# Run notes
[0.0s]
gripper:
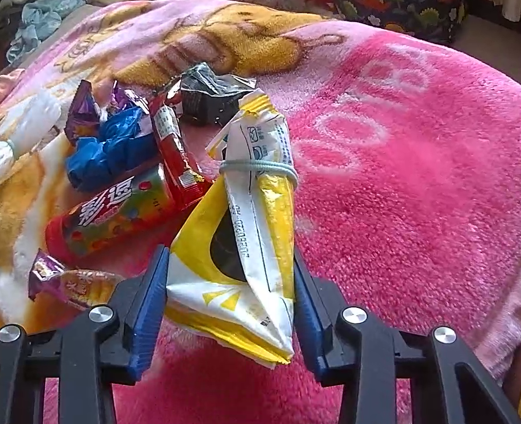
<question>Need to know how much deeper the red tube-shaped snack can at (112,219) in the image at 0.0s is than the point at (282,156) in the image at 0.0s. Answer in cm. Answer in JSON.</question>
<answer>{"value_cm": 4.2}</answer>
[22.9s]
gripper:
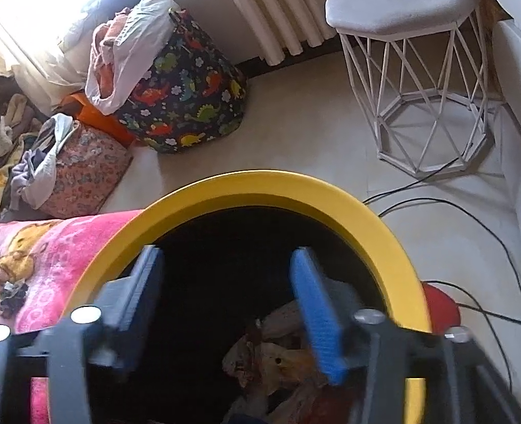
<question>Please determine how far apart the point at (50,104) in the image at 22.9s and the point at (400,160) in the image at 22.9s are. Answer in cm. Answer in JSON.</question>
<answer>{"value_cm": 180.8}</answer>
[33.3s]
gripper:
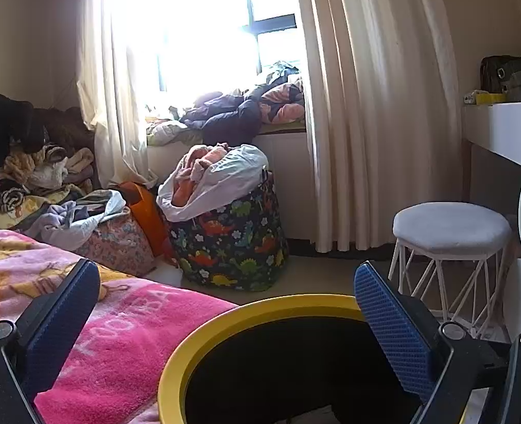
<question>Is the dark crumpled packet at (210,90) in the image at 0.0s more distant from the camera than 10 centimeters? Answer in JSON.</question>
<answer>{"value": true}</answer>
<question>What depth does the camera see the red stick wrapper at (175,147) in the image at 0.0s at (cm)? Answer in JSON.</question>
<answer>{"value_cm": 17.5}</answer>
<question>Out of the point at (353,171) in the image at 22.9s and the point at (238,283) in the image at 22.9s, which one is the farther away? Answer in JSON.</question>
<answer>{"value": "point at (353,171) in the image at 22.9s"}</answer>
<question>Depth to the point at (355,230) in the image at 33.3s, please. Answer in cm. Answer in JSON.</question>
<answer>{"value_cm": 137.2}</answer>
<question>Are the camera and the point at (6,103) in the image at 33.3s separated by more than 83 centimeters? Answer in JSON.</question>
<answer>{"value": true}</answer>
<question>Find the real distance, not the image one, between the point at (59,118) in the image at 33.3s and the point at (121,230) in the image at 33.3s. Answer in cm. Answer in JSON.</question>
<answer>{"value_cm": 97.5}</answer>
